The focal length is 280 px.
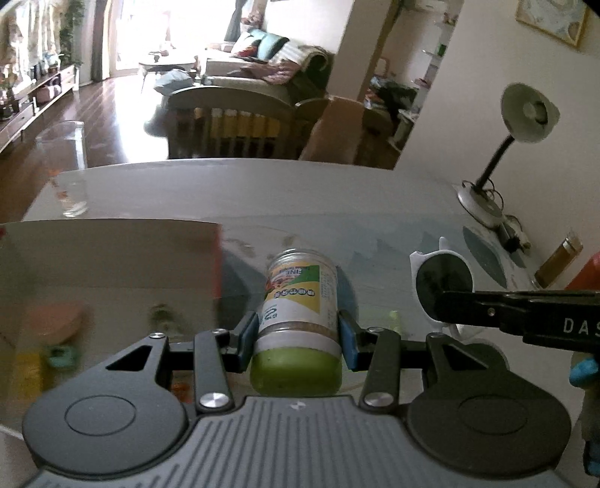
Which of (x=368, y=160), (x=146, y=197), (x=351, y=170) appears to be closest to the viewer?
(x=146, y=197)

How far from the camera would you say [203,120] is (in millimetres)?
1712

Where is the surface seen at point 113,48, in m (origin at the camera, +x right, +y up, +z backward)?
(-2.956, 3.230, -2.874)

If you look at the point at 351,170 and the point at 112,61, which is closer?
the point at 351,170

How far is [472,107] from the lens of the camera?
86.6 centimetres

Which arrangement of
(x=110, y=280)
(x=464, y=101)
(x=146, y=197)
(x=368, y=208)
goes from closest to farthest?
(x=110, y=280)
(x=146, y=197)
(x=368, y=208)
(x=464, y=101)

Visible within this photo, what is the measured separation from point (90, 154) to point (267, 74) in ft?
5.182

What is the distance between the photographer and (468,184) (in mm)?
971

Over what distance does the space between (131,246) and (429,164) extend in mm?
1249

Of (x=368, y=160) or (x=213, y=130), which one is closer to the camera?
(x=368, y=160)

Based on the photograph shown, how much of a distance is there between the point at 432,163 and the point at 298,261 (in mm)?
1223

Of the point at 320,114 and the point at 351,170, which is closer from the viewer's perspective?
the point at 351,170

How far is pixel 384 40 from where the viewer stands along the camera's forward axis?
1.709 metres

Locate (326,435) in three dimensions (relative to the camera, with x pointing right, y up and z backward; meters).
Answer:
(0.006, -0.038, -0.048)

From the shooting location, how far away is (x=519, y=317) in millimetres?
95

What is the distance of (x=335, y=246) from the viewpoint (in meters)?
0.450

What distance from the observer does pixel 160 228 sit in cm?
25.4

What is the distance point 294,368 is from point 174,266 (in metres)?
0.227

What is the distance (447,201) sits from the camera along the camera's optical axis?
2.248 ft

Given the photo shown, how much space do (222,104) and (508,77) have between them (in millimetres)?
1067

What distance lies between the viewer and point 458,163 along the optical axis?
1.001 meters

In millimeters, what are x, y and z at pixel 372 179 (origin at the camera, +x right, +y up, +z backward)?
(177, 172, -646)

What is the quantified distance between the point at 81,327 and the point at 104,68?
4901mm
